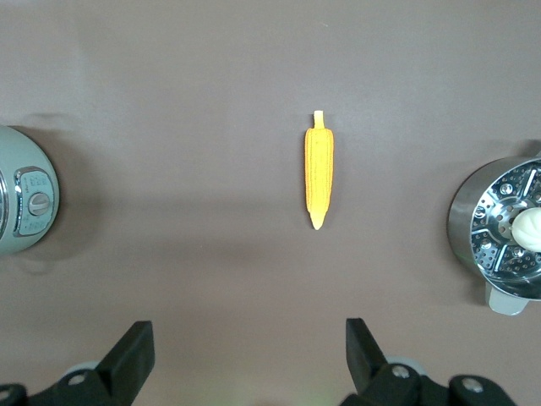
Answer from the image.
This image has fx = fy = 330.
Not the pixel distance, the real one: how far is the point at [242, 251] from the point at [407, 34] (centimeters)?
49.2 centimeters
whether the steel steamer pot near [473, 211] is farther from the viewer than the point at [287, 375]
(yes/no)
No
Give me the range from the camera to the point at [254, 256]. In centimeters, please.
64.2 centimeters
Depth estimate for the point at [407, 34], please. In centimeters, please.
56.0 centimeters
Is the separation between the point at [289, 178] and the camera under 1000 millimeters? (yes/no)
Yes
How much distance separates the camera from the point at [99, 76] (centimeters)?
60.6 centimeters
